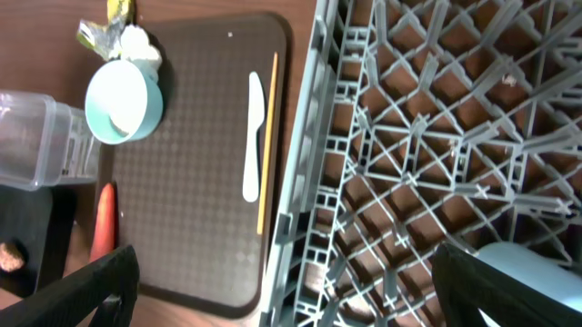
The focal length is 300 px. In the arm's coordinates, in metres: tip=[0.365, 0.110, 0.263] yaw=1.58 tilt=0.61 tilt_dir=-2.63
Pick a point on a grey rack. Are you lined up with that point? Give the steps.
Grey rack: pixel (518, 193)
Where the gripper would land if lowered straight down: (360, 214)
Gap right in the picture ≈ 0.154 m
Gap up in the picture ≈ 0.025 m
Picture right, in the arm's axes = (cos(yaw), sin(yaw)) = (cos(1.58), sin(1.58)) = (-0.009, 1.000)
Picture up, in the arm's axes = (-sin(yaw), cos(yaw)) = (-1.000, -0.009)
Move = gap right × picture right + gap up × picture up = 0.154 × (-0.009, 1.000) + 0.025 × (-1.000, -0.009) = (-0.026, 0.154) m
Goal = tip + move = (0.365, 0.110) + (-0.026, 0.154) = (0.339, 0.264) m
Length of the move = √((-0.026)² + 0.154²) = 0.156 m
Lined up (within 0.02 m)? 0.156 ≥ 0.02, so no
